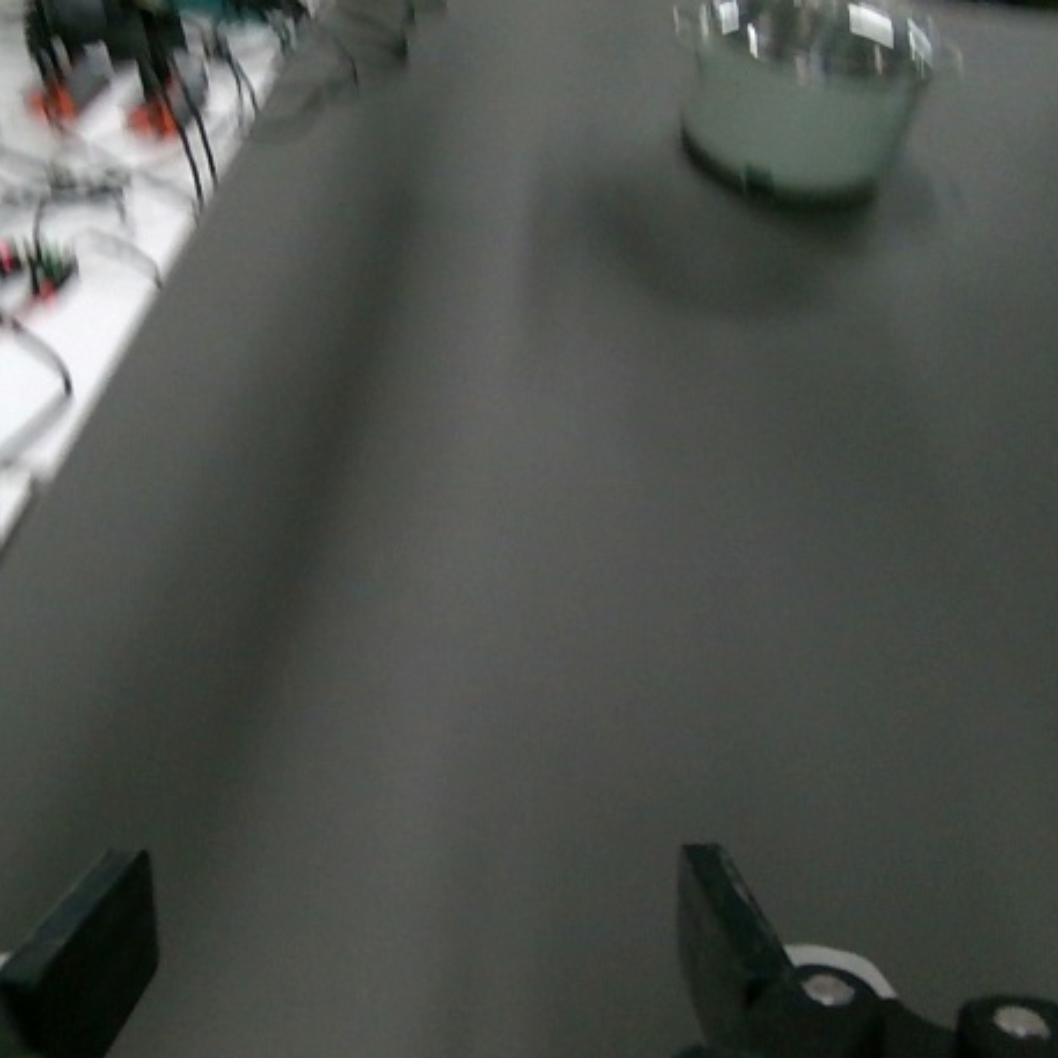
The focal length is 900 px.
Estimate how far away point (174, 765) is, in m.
0.525
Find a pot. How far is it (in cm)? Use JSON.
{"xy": [799, 109], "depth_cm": 88.7}
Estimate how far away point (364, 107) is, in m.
1.011
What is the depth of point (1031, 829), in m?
0.543
